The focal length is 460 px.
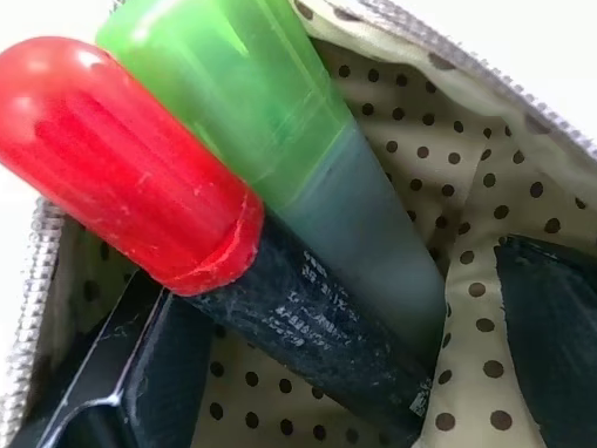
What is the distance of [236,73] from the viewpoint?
0.06 metres

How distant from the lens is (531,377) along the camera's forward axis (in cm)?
8.3

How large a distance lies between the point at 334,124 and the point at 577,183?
0.04 meters

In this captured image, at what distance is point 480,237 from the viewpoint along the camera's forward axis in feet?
0.36

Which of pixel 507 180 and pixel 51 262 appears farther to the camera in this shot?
pixel 507 180

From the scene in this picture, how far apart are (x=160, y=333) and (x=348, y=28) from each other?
5.2 centimetres

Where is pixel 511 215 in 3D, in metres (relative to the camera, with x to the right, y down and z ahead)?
(0.048, -0.002, 0.103)

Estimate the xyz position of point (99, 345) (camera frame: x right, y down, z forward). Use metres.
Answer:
(-0.027, 0.017, 0.065)

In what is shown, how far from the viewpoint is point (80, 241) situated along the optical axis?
0.07 m

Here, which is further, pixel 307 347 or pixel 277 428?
pixel 277 428

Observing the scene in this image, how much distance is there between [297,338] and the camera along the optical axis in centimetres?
7.3

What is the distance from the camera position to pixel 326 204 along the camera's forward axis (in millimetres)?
80

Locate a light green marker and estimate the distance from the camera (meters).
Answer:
[242, 69], 0.064 meters

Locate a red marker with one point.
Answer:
[112,157]

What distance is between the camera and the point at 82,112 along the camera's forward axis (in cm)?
5.1

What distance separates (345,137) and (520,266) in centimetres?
4.4

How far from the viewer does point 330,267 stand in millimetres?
80

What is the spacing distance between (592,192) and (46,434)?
80 millimetres

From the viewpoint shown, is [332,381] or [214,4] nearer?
[214,4]
